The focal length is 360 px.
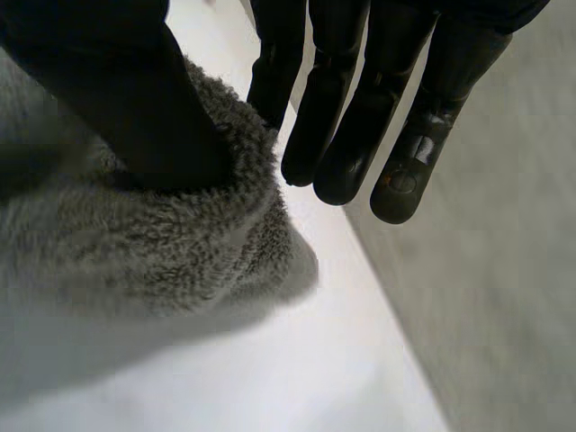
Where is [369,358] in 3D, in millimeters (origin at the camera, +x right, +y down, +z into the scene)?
(103, 178, 432)

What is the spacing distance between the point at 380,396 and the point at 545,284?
0.999ft

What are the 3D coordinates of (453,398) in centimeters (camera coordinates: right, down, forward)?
(27.1, 29.8, 56.6)

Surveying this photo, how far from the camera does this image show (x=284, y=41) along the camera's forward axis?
13.5 cm

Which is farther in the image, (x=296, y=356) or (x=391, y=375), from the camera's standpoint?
(x=391, y=375)

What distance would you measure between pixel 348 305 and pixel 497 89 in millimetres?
403

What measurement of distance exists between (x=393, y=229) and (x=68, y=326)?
0.532 m

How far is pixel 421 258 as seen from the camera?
1.949ft

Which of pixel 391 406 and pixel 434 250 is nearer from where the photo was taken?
pixel 391 406

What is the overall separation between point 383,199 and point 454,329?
54.5cm

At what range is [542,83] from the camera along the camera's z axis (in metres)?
0.512

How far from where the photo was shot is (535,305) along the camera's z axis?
20.18 inches

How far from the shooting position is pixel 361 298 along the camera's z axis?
507 millimetres

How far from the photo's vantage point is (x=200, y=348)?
0.790 feet

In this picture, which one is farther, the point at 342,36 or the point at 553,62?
the point at 553,62

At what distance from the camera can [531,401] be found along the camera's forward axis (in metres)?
0.513

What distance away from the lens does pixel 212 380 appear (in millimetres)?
235
